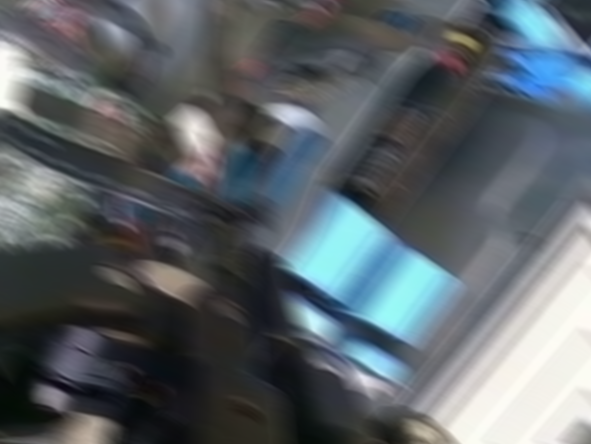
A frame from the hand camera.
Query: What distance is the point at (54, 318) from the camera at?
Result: 0.094 m.
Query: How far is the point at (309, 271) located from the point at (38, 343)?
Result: 0.122 m.
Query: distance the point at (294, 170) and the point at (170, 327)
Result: 0.132 m.
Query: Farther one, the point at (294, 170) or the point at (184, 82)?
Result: The point at (184, 82).
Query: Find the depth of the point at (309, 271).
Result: 0.213 m.
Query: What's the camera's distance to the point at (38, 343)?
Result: 0.097 m.
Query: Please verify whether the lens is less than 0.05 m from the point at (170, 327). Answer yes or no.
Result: No.
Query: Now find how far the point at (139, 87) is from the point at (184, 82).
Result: 0.023 m.
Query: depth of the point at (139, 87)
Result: 0.319 m.
